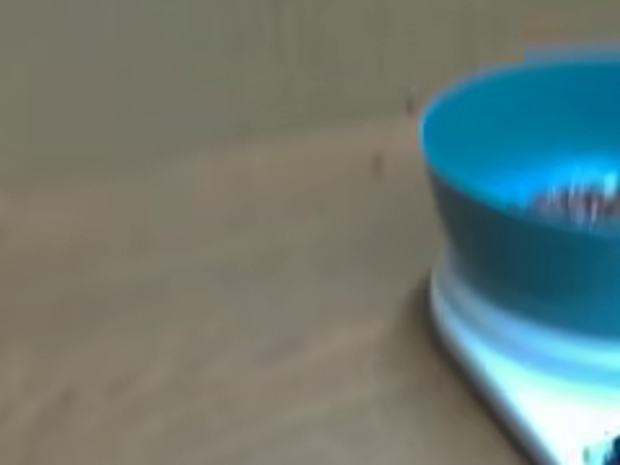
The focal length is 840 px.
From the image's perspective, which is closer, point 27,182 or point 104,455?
point 104,455

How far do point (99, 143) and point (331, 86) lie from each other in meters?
0.18

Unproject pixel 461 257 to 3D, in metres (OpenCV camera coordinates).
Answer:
(0.061, 0.010, 0.363)

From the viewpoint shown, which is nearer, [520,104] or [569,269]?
[569,269]

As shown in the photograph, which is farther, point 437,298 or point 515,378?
point 437,298

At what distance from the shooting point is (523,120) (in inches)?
16.99

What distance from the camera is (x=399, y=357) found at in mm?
404

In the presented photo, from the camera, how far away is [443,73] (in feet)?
2.17

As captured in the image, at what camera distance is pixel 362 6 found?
617 mm

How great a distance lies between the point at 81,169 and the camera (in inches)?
24.01

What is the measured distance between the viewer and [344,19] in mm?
618

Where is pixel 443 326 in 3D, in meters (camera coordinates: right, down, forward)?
(0.058, 0.042, 0.393)

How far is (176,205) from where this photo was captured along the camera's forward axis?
1.814 ft

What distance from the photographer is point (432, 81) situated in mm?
662

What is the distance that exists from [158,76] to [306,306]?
0.24m

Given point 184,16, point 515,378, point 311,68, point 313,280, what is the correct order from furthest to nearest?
point 311,68 > point 184,16 > point 313,280 > point 515,378

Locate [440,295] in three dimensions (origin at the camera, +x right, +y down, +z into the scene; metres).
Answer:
(0.058, 0.029, 0.400)

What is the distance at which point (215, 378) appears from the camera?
398mm

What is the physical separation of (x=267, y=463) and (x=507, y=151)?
195 mm

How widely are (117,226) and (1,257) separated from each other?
0.08 metres

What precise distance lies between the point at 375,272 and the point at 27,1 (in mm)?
297

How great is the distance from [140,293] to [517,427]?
21.7 cm

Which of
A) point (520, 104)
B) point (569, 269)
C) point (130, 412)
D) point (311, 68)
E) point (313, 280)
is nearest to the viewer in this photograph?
point (569, 269)
